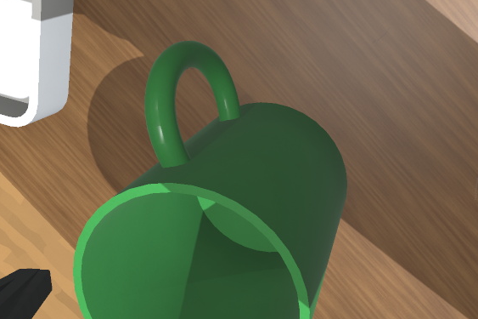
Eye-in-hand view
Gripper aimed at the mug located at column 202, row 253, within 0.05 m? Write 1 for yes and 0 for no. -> 0
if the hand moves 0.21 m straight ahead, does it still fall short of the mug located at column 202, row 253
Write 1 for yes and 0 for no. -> 0
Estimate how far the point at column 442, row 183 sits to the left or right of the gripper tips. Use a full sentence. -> Seen from the wrist camera, the point at column 442, row 183 is offset from the fingertips by 0.072 m right.
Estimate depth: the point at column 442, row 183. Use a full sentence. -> The distance from the camera to the point at column 442, row 183 comes out to 0.251 m.
